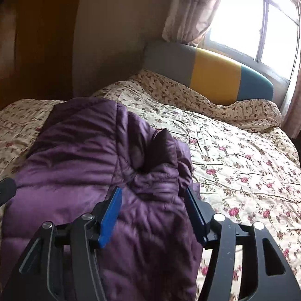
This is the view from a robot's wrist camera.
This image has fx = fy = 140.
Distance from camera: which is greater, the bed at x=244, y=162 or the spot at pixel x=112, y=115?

The farther one is the bed at x=244, y=162.

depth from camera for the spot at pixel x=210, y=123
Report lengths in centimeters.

Somewhere near 61.2cm.

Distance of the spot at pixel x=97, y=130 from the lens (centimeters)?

The spot at pixel x=97, y=130 sits about 16.7cm away.

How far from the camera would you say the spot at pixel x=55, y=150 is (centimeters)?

The depth is 14.1cm.

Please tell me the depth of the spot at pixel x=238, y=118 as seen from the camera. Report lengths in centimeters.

About 90.0cm from the camera.

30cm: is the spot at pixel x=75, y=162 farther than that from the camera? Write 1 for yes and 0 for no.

0

